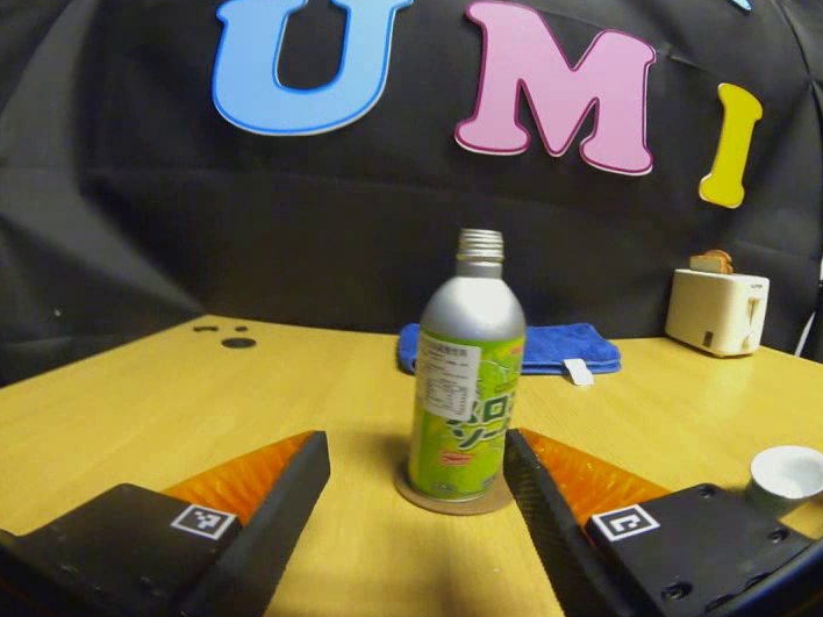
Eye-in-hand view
grip width for the bottle (mm):
58
the round brown coaster observed depth (mm):
200
depth of the bottle (mm):
190
